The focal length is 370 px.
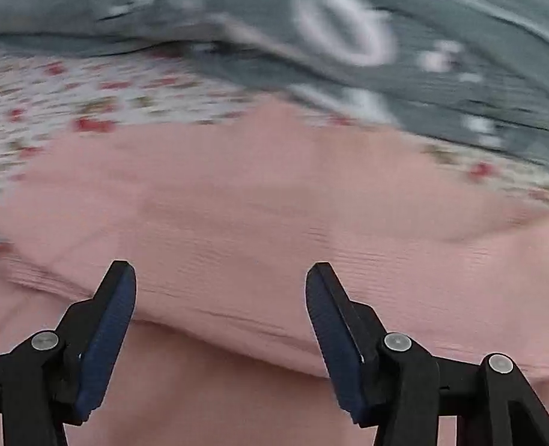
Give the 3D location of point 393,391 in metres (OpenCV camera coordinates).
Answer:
(0.026, 0.036, 0.071)

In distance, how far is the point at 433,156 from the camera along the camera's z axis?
312 mm

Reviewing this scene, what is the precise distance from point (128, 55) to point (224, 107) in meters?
0.175

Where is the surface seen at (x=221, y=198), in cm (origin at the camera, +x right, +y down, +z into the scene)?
(-3.4, -1.6, 23.8)

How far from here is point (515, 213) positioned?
274 millimetres

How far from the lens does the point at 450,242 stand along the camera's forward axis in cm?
24.4

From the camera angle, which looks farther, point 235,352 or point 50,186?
point 50,186

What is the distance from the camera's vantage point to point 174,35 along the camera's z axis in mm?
356

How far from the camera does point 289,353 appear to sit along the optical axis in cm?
16.4

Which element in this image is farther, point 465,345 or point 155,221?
point 155,221

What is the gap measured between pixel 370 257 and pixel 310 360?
86 mm

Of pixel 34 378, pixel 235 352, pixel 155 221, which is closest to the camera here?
pixel 34 378

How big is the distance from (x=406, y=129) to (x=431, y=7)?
0.402ft

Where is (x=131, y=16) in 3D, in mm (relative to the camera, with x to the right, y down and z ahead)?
(-150, -223, 334)

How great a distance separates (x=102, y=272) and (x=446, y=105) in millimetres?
329

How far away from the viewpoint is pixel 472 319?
0.195 metres

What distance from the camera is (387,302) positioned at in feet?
0.663

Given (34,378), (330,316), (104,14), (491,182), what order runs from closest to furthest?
(34,378) → (330,316) → (491,182) → (104,14)

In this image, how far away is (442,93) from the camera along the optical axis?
31.7cm

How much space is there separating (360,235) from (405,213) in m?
0.051

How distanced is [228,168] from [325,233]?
88 millimetres

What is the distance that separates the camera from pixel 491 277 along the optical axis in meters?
0.222
